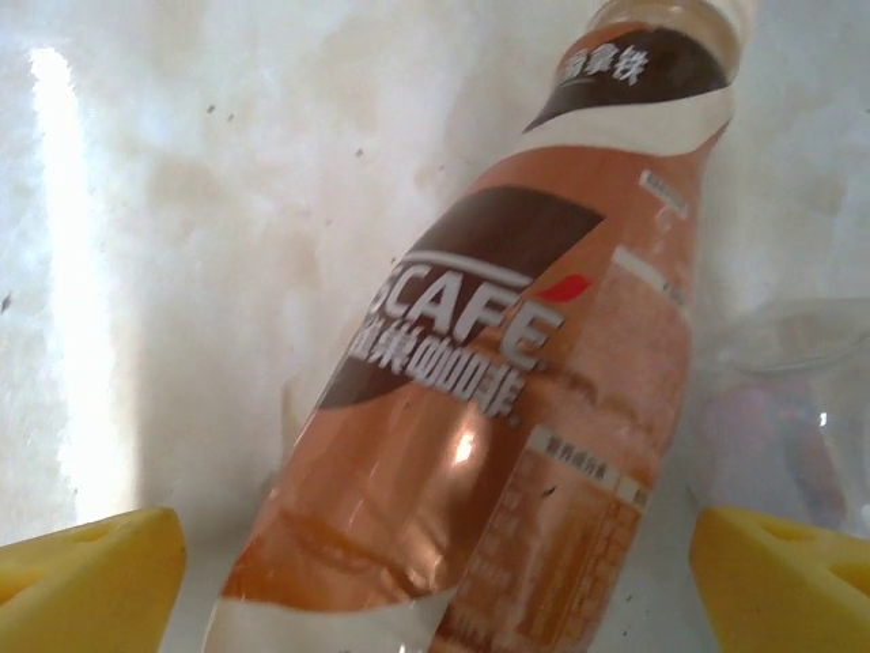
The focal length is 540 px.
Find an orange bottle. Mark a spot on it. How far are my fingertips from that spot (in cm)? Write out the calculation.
Where the fingertips would meet: at (438, 534), depth: about 9.3 cm
Orange bottle: at (457, 502), depth: about 7.0 cm
Ahead = object depth - fingertip depth = 7.0 - 9.3 = -2.3 cm
Right of the fingertips: about 0.2 cm
Down from the fingertips: about -1.3 cm
Total distance = sqrt(ahead^2 + right^2 + down^2) = sqrt((-2.3)^2 + 0.2^2 + (-1.3)^2) = 2.6 cm
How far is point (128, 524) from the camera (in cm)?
8.2
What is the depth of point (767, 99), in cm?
14.5
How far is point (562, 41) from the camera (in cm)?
13.1
